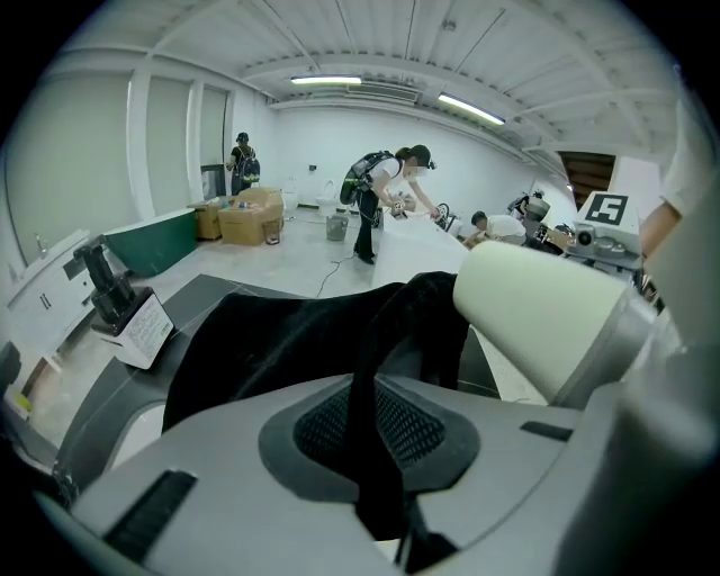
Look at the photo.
1. i need the depth for the point at (356,226)
[1] 1.7 meters
[2] 3.2 meters
[3] 5.9 meters
2
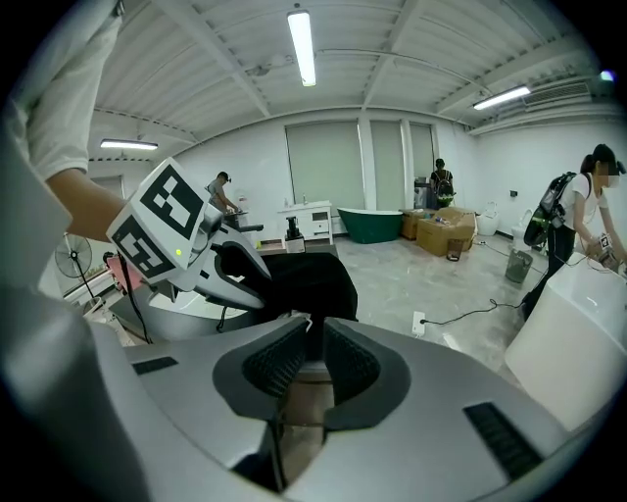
2. i need the depth for the point at (371,252)
[1] 1.4 meters
[2] 0.9 meters
[3] 2.3 meters
[4] 0.5 meters
3
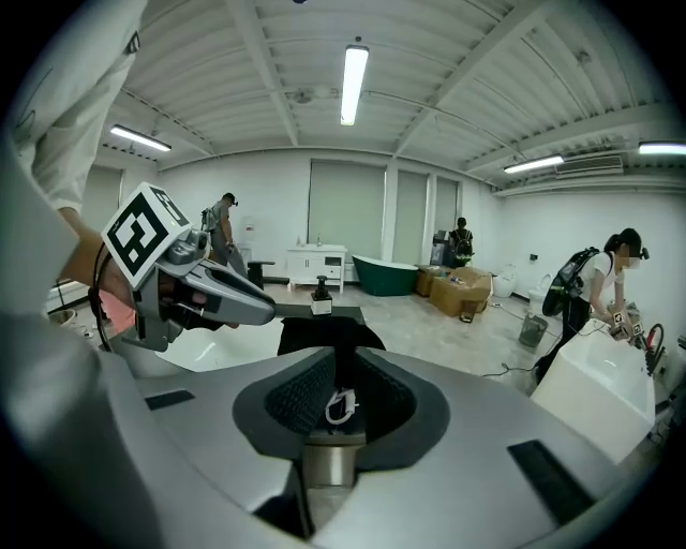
3. i need the depth for the point at (307,235)
[1] 1.8 meters
[2] 0.6 meters
[3] 3.2 meters
[4] 1.0 meters
3
